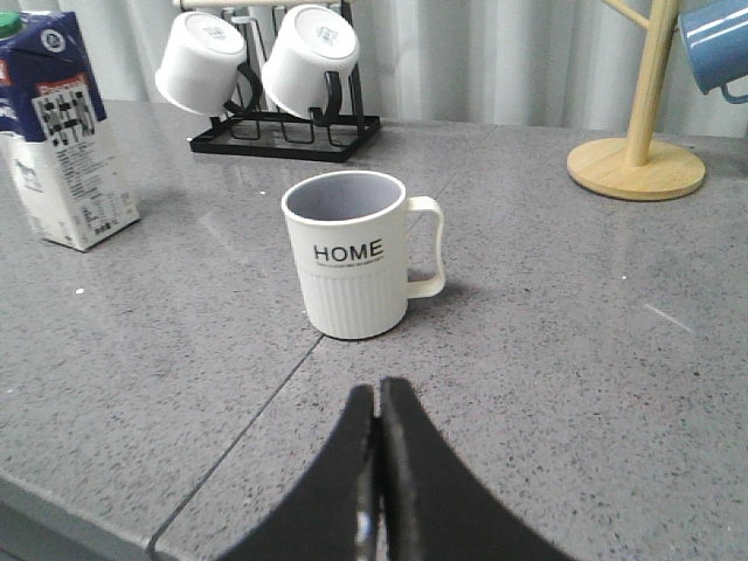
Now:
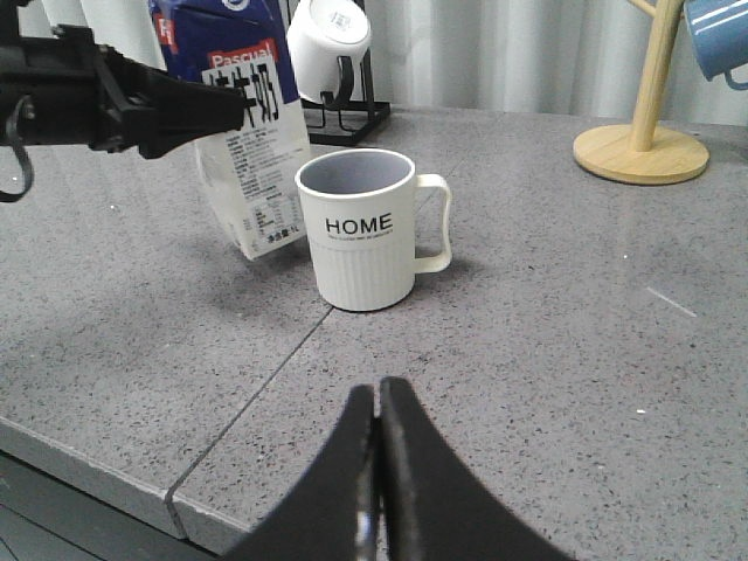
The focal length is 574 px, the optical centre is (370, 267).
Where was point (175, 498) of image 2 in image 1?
[158, 547]
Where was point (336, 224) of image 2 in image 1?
[324, 252]
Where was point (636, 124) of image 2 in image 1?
[631, 137]
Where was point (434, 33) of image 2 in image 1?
[424, 46]
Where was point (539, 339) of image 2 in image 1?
[538, 368]
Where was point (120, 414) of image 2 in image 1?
[101, 454]
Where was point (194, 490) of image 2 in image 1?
[178, 538]
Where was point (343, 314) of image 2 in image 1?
[333, 343]
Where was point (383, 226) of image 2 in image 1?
[374, 252]
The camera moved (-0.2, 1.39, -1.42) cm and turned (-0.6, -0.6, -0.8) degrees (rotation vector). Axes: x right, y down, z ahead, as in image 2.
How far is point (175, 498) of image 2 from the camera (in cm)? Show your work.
Same point in image 1: (158, 547)
Lens distortion: small
With the camera's turn undone = (158, 547) rotated by (0.6, 0.6, 0.8) degrees = (162, 536)
Shift in y = 536 - 498 = 38 px
Pixels from centre = 536 - 267 = 269 px
Depth = (focal length * move down - pixels from centre * move ahead) / shift = (574 * 1.39 - 269 * (-1.42)) / 38 = (797.86 - (-381.98)) / 38 = 1179.84 / 38 = 31.0 cm
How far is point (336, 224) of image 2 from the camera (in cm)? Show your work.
Same point in image 1: (324, 252)
Lens distortion: small
With the camera's turn undone = (324, 252) rotated by (0.6, 0.6, 0.8) degrees = (330, 245)
Shift in y = 245 - 224 = 21 px
Pixels from centre = 245 - 267 = -22 px
Depth = (focal length * move down - pixels from centre * move ahead) / shift = (574 * 1.39 - (-22) * (-1.42)) / 21 = (797.86 - 31.24) / 21 = 766.62 / 21 = 36.5 cm
